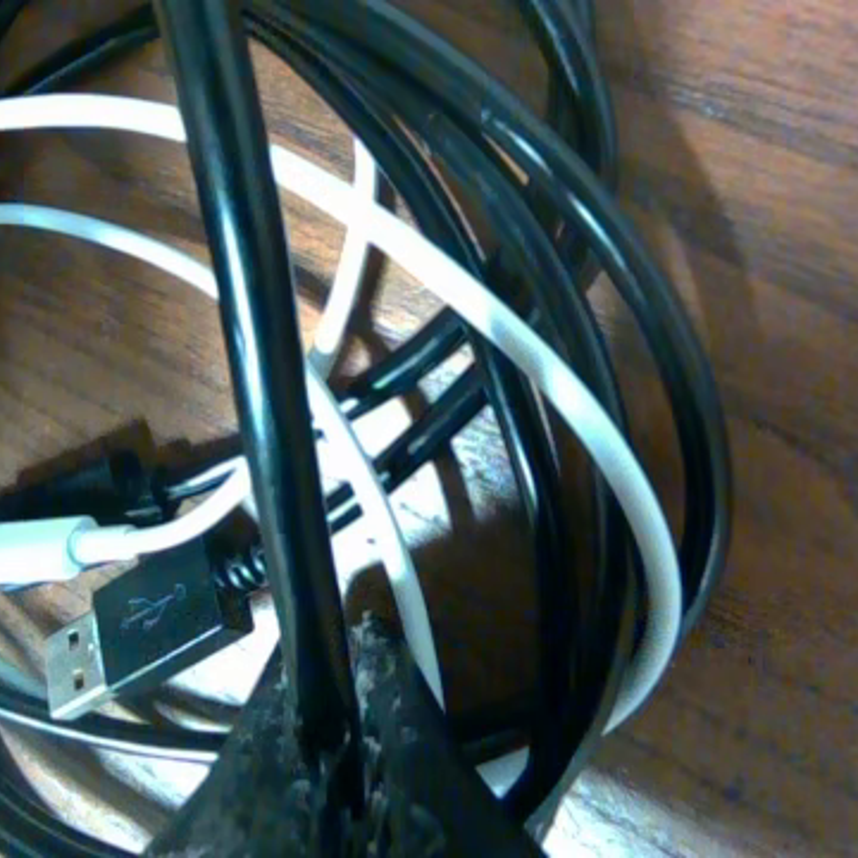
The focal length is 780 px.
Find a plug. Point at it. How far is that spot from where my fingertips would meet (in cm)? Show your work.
Where the fingertips would meet: pixel (320, 710), depth ≈ 9.5 cm
Plug: pixel (163, 620), depth ≈ 10.5 cm
Ahead = object depth − fingertip depth = 10.5 − 9.5 = 1.0 cm
Right of the fingertips ≈ -2.1 cm
Down from the fingertips ≈ -0.8 cm
Total distance = √(ahead² + right² + down²) = √(1.0² + (-2.1)² + (-0.8)²) = 2.5 cm
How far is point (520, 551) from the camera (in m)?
0.090
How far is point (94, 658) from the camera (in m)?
0.109
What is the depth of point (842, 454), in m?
0.075
